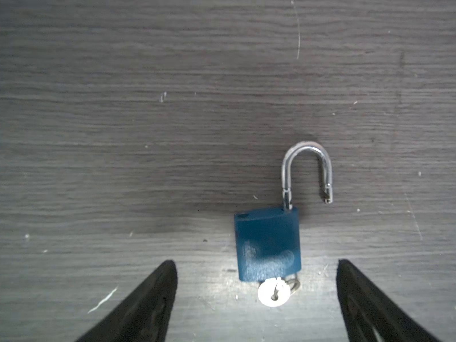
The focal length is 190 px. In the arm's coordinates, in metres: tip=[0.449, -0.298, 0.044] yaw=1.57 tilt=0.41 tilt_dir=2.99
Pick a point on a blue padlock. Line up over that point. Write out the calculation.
Blue padlock: at (268, 242)
Where the gripper would land: (251, 259)
Gap right in the image ≈ 0.010 m
Gap up in the image ≈ 0.009 m
Image right, in the arm's axes = (cos(yaw), sin(yaw)) = (cos(1.57), sin(1.57)) = (0.001, 1.000)
Image up, in the arm's axes = (-sin(yaw), cos(yaw)) = (-1.000, 0.001)
Move = gap right × image right + gap up × image up = 0.010 × (0.001, 1.000) + 0.009 × (-1.000, 0.001) = (-0.009, 0.010) m
Goal = tip + move = (0.449, -0.298) + (-0.009, 0.010) = (0.440, -0.288) m
Length of the move = √((-0.009)² + 0.010²) = 0.013 m
Already lined up (within 0.02 m)? 0.013 < 0.02, so yes
